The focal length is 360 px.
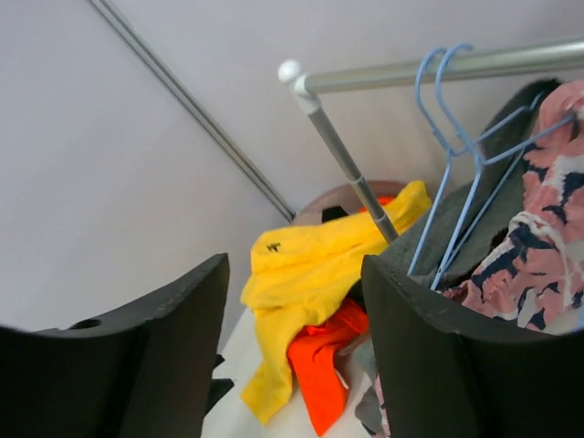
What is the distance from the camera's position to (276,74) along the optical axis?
2.491ft

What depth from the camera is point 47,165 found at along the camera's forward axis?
2.209 ft

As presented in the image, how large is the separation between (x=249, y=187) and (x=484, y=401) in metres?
0.98

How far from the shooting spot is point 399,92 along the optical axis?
2.198 feet

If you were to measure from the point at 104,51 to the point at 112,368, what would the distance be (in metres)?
0.85

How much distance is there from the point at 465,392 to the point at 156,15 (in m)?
0.89

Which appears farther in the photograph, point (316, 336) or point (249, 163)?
point (249, 163)

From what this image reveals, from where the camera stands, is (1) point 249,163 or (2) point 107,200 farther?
(1) point 249,163

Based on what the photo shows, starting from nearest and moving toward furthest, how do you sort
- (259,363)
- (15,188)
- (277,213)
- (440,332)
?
(440,332) → (15,188) → (259,363) → (277,213)

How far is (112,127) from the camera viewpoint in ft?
2.48

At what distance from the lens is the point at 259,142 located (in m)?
0.99

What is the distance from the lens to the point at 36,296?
25.84 inches

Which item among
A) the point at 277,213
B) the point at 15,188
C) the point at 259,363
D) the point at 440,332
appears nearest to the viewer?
the point at 440,332

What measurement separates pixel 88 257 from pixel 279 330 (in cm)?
42.1

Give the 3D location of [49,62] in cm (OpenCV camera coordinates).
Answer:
(-49.0, -24.0, 67.9)

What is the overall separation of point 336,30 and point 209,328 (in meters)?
0.59

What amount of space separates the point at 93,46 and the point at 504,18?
2.427ft

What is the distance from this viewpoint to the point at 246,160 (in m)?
1.02

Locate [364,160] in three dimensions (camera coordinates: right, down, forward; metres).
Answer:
(0.136, -0.079, 0.867)

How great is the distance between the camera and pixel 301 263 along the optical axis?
0.72 metres

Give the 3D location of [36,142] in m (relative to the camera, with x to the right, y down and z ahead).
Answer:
(-0.508, -0.088, 0.660)

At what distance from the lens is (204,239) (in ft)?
3.03

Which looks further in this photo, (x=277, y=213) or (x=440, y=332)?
(x=277, y=213)
